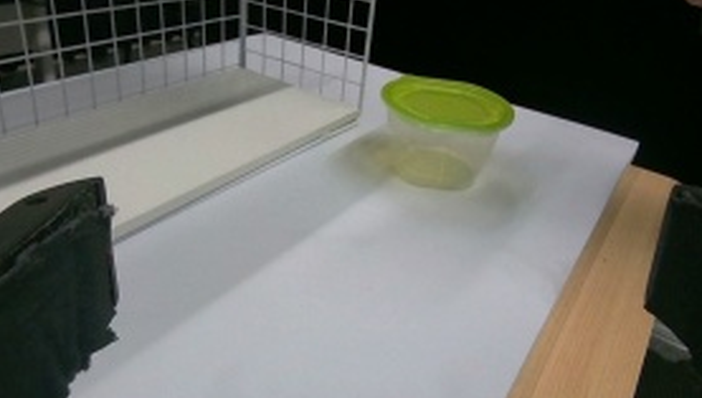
**Question:** How distant is the tub at (447, 128) from the surface at (457, 285)? Use millimeters. Number only.
**Answer:** 116

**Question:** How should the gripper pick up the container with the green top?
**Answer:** Grip it gently around its sides so the thin walls don't get squashed.

**Question:** The tub at (447, 128) is how far from the camera? Use millimeters. Number only.
**Answer:** 393

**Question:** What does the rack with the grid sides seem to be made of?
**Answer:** White-coated metal wire

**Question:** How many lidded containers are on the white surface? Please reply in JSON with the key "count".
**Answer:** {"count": 1}

**Question:** I want to know how far the surface at (457, 285) is from the camera. Use millimeters. Number only.
**Answer:** 339

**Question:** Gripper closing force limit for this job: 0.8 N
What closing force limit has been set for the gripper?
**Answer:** 0.8 N

